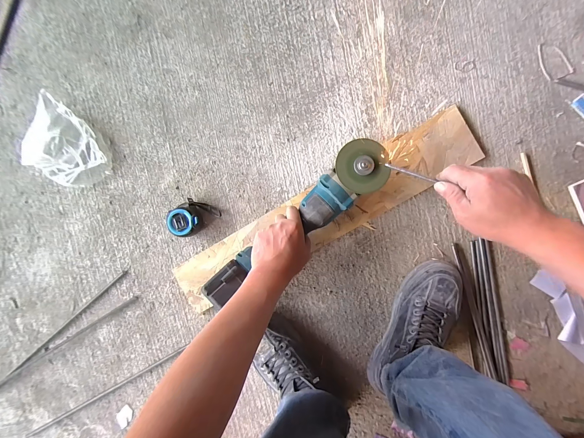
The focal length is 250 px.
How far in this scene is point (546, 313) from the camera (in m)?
0.452

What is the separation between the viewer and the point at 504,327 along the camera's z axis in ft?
1.500

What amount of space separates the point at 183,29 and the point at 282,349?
0.650 meters

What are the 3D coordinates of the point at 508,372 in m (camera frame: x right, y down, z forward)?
(0.406, 0.289, 0.462)

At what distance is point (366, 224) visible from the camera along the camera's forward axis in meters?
0.476

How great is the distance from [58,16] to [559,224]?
2.979 ft

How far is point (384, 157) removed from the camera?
0.371 m

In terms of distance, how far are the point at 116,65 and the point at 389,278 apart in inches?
27.43

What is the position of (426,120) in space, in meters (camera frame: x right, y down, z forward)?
(0.247, -0.181, 0.451)

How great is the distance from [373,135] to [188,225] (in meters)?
0.389

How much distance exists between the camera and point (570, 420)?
18.16 inches

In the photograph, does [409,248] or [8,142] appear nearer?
[409,248]

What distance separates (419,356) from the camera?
35.1 cm

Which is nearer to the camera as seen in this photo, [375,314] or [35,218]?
[375,314]

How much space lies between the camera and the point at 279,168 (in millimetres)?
485

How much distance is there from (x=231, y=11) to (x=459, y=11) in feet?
1.379

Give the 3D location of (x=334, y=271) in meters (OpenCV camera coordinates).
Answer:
(0.084, 0.104, 0.487)

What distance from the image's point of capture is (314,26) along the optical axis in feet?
1.522

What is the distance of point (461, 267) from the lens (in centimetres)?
45.5

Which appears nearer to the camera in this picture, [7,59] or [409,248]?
[409,248]

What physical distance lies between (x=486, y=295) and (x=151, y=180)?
0.688m
